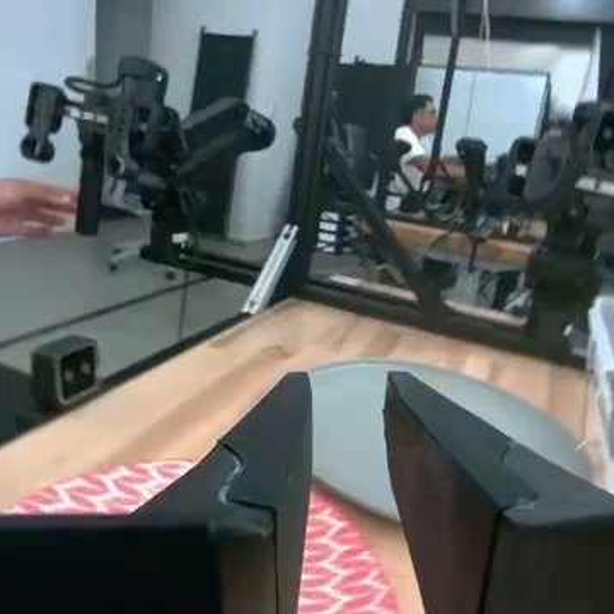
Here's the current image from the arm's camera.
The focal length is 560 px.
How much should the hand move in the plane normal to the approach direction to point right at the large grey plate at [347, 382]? 2.3 centimeters right, then 21.2 centimeters down
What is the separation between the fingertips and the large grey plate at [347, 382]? 44.7 centimeters
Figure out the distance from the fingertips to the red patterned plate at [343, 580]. 20.4 centimeters
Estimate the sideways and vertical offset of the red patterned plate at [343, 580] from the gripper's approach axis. 0.5 centimeters right, then 17.0 centimeters down
